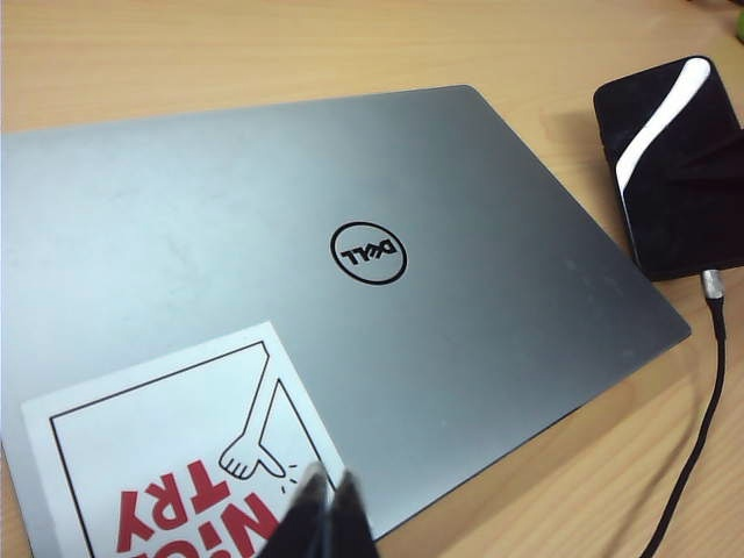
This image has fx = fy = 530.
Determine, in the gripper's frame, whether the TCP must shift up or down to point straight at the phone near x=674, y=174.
down
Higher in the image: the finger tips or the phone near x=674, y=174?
The phone near x=674, y=174
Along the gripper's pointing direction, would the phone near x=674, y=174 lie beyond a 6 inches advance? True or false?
True
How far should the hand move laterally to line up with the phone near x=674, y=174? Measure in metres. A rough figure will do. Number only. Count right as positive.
0.20
